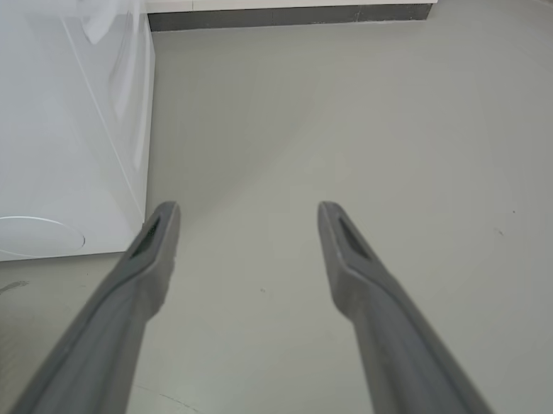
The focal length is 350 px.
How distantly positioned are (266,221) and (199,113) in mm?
274

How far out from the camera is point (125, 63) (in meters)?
0.456

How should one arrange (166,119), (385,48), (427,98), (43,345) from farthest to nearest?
1. (385,48)
2. (427,98)
3. (166,119)
4. (43,345)

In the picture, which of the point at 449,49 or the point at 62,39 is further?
the point at 449,49

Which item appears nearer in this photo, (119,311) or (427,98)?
(119,311)

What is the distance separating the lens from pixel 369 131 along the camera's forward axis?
662 millimetres

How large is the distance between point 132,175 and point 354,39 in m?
0.647

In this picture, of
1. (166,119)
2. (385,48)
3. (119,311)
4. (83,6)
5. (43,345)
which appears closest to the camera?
(119,311)

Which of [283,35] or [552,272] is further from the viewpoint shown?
[283,35]

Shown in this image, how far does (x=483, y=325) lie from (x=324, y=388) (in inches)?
9.01

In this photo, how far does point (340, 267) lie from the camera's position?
0.297 ft

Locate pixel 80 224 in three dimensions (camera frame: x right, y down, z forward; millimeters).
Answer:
(-226, 21, 384)

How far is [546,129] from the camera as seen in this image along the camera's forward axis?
699 millimetres

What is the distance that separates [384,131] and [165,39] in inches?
21.54

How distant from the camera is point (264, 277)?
19.35 inches

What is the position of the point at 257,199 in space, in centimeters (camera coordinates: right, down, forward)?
(-3.1, -1.3, 56.3)

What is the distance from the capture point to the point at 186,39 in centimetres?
79.9

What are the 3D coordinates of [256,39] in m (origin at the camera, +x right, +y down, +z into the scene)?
(-0.048, -0.396, 0.807)

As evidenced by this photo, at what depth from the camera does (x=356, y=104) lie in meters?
0.704

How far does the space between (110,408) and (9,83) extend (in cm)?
25.3

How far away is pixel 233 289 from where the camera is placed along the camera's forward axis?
478 millimetres

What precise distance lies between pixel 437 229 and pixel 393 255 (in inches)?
3.49

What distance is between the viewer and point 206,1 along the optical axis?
77.1 cm
